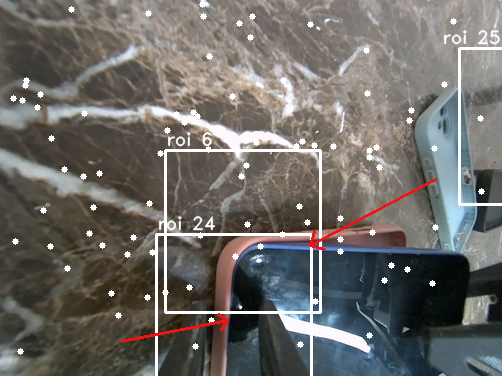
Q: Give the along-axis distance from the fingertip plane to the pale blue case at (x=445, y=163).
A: The pale blue case at (x=445, y=163) is 0.145 m ahead.
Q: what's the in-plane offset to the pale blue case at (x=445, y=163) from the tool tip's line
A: Needs 0.218 m right and 0.010 m up to point at the pale blue case at (x=445, y=163).
